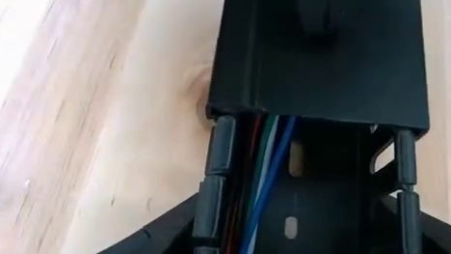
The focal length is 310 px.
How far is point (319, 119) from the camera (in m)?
0.073
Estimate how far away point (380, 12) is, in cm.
8.1
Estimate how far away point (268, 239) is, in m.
0.093
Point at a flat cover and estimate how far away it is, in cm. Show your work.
Location: (320, 63)
Edges: (216, 54), (423, 54)
Size in the image = 423 - 216 = 207 px
True size ≈ 5.2 cm
Distance from the camera = focal length × true size / size in the image = 310 × 5.2 / 207 = 7.8 cm
